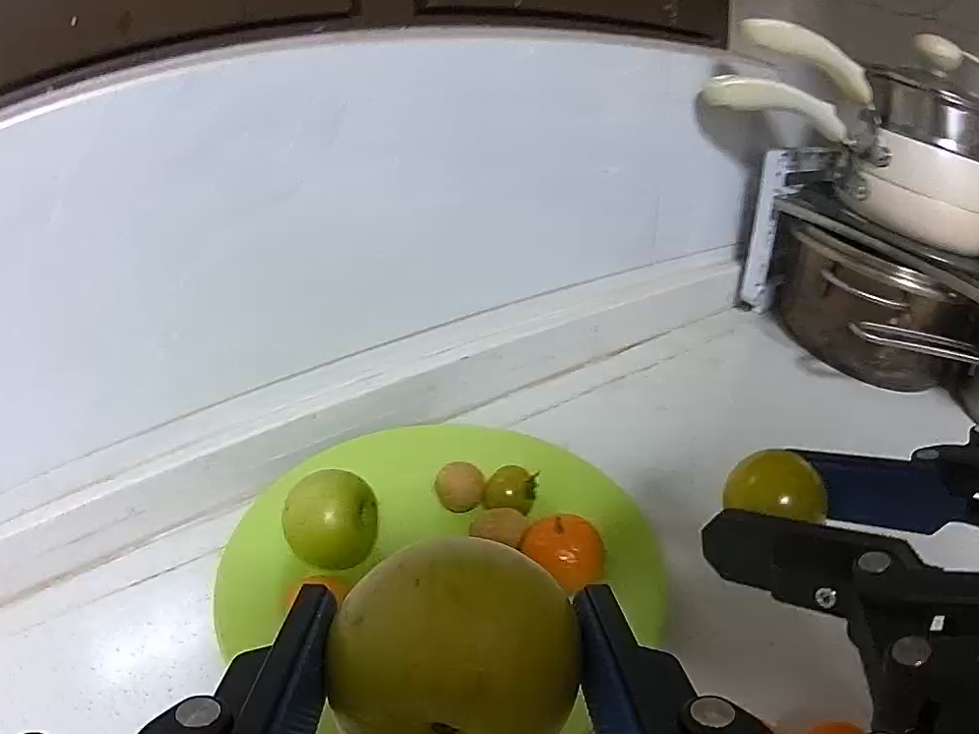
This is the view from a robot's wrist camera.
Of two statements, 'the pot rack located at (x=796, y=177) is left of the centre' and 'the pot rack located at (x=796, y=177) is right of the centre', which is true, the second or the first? the second
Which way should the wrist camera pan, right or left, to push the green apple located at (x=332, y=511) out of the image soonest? right
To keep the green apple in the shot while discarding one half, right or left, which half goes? right
